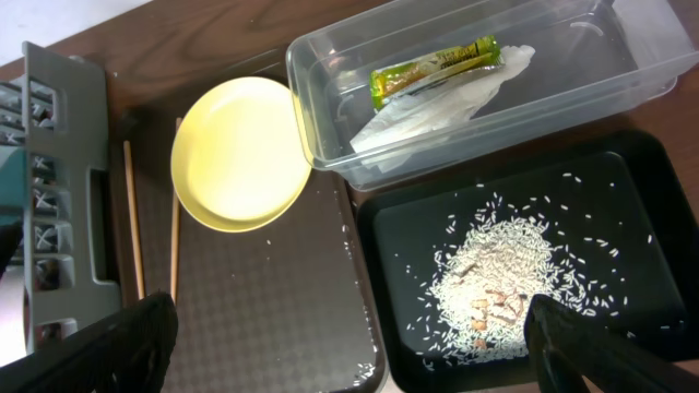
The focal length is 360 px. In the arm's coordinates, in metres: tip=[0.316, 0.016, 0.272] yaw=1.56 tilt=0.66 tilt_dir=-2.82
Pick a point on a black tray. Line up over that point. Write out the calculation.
Black tray: at (623, 158)
Where the gripper would land: (415, 279)
Error right in the picture ≈ 0.198 m
Error up in the picture ≈ 0.113 m
Picture right, in the arm's axes = (cos(yaw), sin(yaw)) = (cos(1.56), sin(1.56)) = (0.011, 1.000)
Picture up, in the arm's axes = (-sin(yaw), cos(yaw)) = (-1.000, 0.011)
Move = error right × picture right + error up × picture up = 0.198 × (0.011, 1.000) + 0.113 × (-1.000, 0.011) = (-0.111, 0.199) m
Target = tip + move = (0.316, 0.016) + (-0.111, 0.199) = (0.205, 0.215) m
Distance to move = √((-0.111)² + 0.199²) = 0.228 m
Lined up already (within 0.02 m)? 0.228 ≥ 0.02, so no
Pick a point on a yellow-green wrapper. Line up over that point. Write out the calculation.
Yellow-green wrapper: at (391, 78)
Where the gripper would land: (415, 279)
Error right in the picture ≈ -0.016 m
Error up in the picture ≈ 0.209 m
Picture right, in the arm's axes = (cos(yaw), sin(yaw)) = (cos(1.56), sin(1.56)) = (0.011, 1.000)
Picture up, in the arm's axes = (-sin(yaw), cos(yaw)) = (-1.000, 0.011)
Move = error right × picture right + error up × picture up = -0.016 × (0.011, 1.000) + 0.209 × (-1.000, 0.011) = (-0.209, -0.014) m
Target = tip + move = (0.316, 0.016) + (-0.209, -0.014) = (0.107, 0.002) m
Distance to move = √((-0.209)² + (-0.014)²) = 0.209 m
Lined up already (within 0.02 m)? 0.209 ≥ 0.02, so no
